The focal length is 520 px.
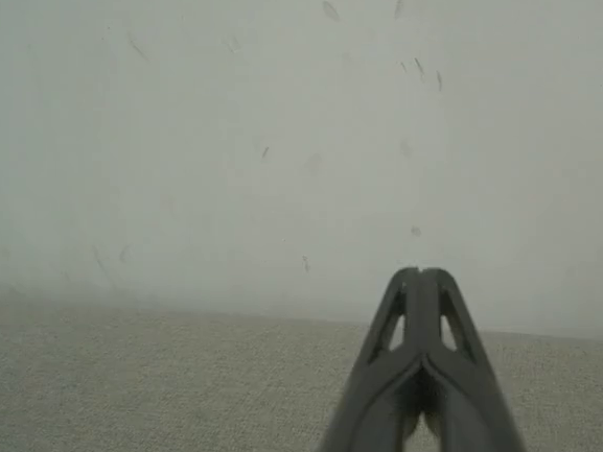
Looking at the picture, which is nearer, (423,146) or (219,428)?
(219,428)

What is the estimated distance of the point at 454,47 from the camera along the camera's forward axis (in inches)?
17.23

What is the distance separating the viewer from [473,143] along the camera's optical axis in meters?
0.459

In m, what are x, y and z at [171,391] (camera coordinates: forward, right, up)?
(0.373, -0.086, -0.113)

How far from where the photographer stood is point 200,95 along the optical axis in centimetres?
55.0

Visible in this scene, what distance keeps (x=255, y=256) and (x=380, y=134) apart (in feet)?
0.667

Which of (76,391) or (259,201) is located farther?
(259,201)

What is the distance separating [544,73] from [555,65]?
0.011 m

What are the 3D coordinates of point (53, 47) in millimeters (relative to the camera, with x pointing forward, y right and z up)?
(591, -240, 177)

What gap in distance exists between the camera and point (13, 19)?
1.958 ft

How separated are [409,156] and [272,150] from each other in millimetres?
139

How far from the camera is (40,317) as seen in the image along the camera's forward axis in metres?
0.524

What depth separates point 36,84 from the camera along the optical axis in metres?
0.617

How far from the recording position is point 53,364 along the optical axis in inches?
16.87

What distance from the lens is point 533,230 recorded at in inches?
18.24

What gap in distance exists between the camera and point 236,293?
2.056 ft

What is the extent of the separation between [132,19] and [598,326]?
1.790ft

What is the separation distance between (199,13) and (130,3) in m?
0.070

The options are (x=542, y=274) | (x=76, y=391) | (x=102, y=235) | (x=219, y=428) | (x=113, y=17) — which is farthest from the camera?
(x=102, y=235)

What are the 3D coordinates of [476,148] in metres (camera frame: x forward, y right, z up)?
(0.460, 0.159, 0.073)

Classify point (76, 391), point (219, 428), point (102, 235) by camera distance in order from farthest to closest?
point (102, 235)
point (76, 391)
point (219, 428)

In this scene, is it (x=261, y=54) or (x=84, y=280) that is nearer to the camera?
(x=261, y=54)

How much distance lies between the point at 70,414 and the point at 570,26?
463 millimetres
